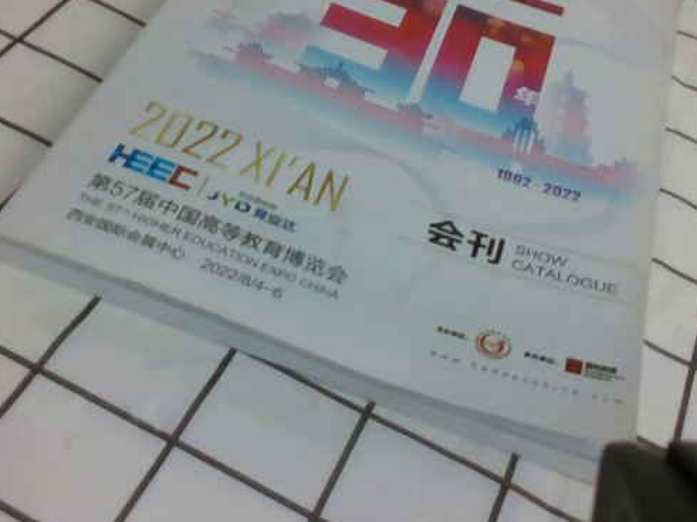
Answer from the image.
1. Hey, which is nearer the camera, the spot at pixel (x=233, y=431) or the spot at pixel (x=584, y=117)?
spot at pixel (x=233, y=431)
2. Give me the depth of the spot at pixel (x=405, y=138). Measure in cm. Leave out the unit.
35.2
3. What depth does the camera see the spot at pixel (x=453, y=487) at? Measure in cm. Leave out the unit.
27.8
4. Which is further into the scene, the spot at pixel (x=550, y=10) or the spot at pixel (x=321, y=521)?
spot at pixel (x=550, y=10)
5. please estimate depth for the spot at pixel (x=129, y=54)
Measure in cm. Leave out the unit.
34.7
